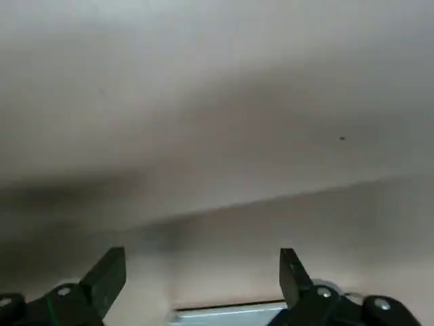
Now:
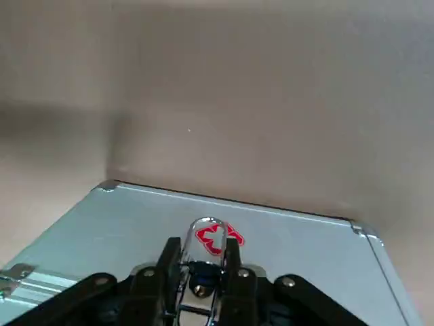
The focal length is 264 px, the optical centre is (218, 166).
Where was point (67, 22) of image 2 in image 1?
[119, 234]
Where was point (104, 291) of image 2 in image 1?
on the gripper
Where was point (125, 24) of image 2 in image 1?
[154, 228]
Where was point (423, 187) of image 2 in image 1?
[375, 267]
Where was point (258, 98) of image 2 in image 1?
[248, 246]
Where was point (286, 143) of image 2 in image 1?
[276, 264]
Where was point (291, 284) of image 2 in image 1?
on the gripper
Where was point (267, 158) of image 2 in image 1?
[267, 275]
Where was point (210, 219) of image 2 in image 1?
out of view
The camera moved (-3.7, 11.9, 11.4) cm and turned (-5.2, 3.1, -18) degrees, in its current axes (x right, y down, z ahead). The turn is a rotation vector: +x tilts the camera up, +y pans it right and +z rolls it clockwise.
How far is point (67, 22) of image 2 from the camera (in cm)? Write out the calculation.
Match in image 1: (119, 234)
Lens distortion: small
Without the rotation = (119, 234) rotated by (5.2, -3.1, 18) degrees = (91, 174)
Shift in y = 174 - 22 = 152 px
Pixels from centre = 174 - 166 = 8 px
Depth = (focal length * move down - pixels from centre * move ahead) / shift = (264 * 11.9 - 8 * 11.4) / 152 = (3141.6 - 91.2) / 152 = 3050.4 / 152 = 20.1 cm
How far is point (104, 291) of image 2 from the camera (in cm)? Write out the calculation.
Match in image 1: it moves with the camera, so can't triangulate
Depth by eye ≈ 9.9 cm
